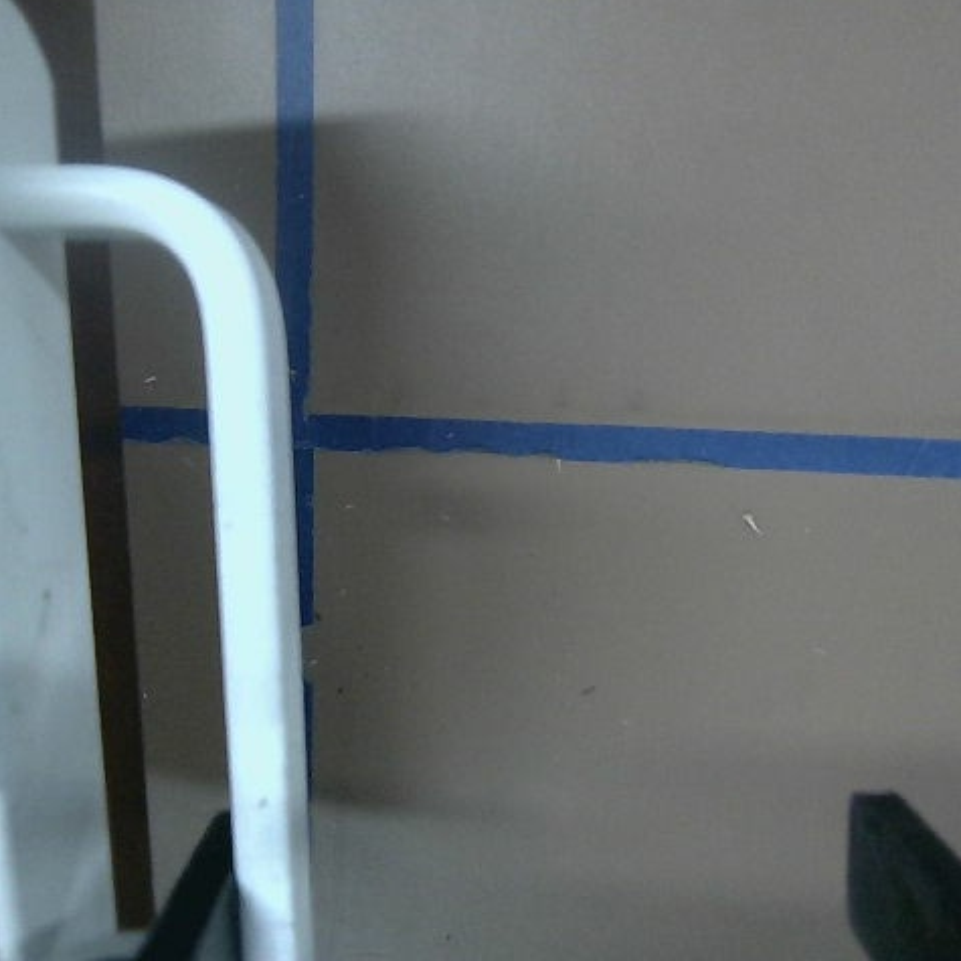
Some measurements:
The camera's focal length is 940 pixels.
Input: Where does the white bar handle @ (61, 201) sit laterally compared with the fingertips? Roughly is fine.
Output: Compared with the fingertips, the white bar handle @ (61, 201) sits off to the side by 6 cm to the left.
